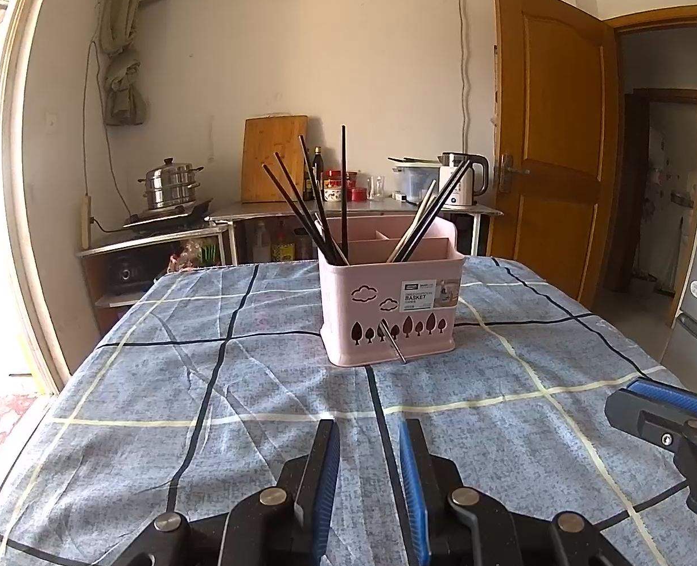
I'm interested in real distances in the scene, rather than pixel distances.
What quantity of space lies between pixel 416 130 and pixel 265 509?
1.845 meters

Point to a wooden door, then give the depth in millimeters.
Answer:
(547, 151), 1389 millimeters

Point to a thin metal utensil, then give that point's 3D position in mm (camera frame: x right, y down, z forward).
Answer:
[394, 343], at (48, 63, 360)

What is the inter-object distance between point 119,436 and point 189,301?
312mm

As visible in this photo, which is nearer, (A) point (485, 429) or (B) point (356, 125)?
(A) point (485, 429)

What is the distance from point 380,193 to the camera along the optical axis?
1.650m

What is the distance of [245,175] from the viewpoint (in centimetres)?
162.9

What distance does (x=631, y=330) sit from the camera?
187.6 centimetres

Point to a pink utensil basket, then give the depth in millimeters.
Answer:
(391, 306), 355 millimeters

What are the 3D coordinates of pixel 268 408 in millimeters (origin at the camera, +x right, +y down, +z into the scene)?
(-72, 109, 292)

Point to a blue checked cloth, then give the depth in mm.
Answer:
(206, 395), 309 mm

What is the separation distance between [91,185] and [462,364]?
170.0 centimetres

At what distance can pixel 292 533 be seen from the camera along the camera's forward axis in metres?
0.064

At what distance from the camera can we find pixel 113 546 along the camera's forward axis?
14.4cm

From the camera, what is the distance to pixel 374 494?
0.206 m

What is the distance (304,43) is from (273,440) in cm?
184.3

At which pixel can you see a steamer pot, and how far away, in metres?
[169,185], 1.342 metres

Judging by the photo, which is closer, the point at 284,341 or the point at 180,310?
the point at 284,341

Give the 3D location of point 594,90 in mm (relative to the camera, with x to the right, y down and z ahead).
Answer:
(1216, -1073, 1272)

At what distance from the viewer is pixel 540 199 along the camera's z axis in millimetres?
1472

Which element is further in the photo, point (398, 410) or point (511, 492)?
point (398, 410)

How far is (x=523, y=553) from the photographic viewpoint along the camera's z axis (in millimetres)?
52
